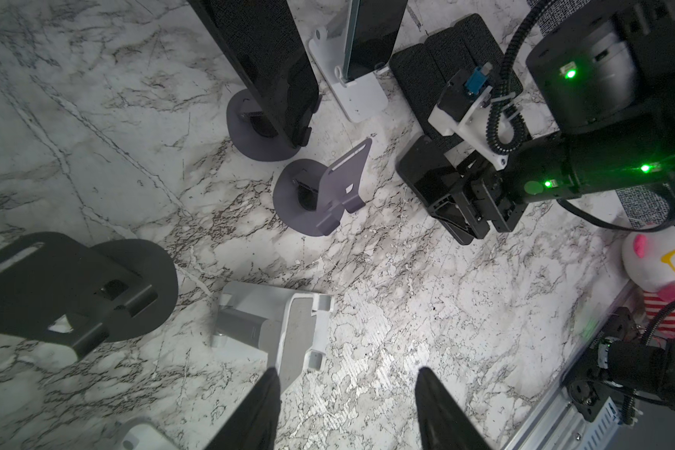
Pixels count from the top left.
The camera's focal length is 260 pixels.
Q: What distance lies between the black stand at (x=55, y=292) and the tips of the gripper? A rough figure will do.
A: 18 cm
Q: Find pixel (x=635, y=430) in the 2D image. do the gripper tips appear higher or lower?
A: higher
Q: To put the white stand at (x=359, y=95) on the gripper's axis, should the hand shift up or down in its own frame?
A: up
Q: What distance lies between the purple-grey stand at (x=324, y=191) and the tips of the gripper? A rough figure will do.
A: 15 cm
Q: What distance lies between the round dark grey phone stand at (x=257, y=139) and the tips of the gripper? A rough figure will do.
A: 26 cm
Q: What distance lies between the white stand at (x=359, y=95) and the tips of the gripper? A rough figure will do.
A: 32 cm
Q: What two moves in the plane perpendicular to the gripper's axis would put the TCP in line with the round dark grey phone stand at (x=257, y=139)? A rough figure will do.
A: 10 cm left / 5 cm up
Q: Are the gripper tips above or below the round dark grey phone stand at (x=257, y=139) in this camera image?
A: below
